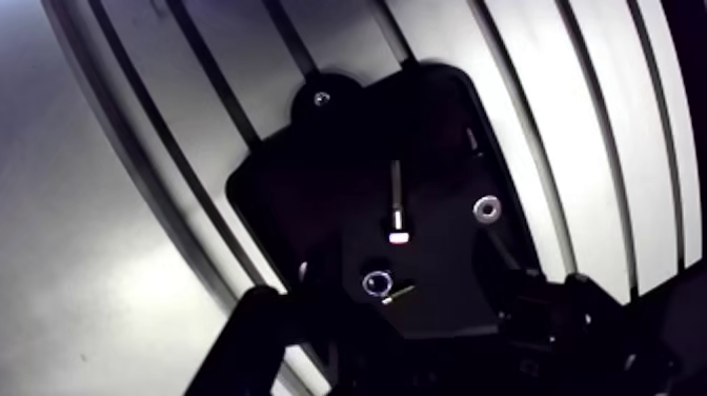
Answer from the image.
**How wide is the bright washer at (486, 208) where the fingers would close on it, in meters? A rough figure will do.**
About 0.02 m.

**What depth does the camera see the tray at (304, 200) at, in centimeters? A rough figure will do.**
24 cm, roughly.

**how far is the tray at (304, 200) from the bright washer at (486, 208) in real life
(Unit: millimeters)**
Looks like 108 mm.

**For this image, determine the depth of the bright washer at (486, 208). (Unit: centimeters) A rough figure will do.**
I'd estimate 23 cm.

